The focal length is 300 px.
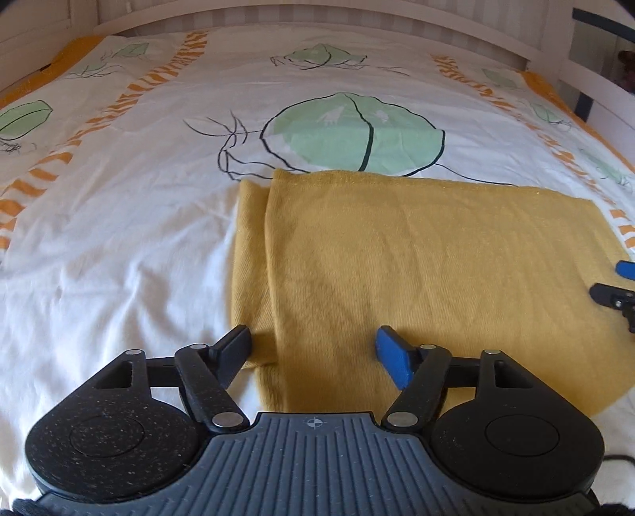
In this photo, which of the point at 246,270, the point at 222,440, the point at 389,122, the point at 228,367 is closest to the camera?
the point at 222,440

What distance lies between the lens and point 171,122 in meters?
0.346

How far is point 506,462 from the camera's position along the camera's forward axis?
0.040 m

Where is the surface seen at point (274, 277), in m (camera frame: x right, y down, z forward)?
(-0.023, 0.007, 0.170)

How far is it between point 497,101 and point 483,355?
78.1 cm

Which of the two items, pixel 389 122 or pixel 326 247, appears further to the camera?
pixel 389 122

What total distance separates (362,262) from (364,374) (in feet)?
0.241

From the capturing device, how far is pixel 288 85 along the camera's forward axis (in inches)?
18.63

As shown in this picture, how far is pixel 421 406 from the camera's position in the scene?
0.215 ft

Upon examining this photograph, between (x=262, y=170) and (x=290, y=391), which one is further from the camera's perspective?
(x=262, y=170)

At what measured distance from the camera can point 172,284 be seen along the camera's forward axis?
0.172 metres

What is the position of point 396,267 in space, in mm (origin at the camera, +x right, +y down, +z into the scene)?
(52, 1, 185)

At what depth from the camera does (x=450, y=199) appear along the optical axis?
0.798 ft

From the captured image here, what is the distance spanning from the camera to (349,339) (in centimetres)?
15.1

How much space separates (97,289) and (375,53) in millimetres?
934

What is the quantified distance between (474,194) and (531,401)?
0.795ft

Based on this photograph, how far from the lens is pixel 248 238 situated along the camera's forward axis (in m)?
0.189

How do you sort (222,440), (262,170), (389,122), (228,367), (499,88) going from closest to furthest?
(222,440)
(228,367)
(262,170)
(389,122)
(499,88)

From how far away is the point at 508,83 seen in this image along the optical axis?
72.2cm

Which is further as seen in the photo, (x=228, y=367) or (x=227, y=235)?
(x=227, y=235)

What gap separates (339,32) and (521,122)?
0.689 meters

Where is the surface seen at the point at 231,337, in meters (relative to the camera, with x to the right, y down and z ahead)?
(-0.035, 0.031, 0.122)

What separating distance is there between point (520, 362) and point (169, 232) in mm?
255
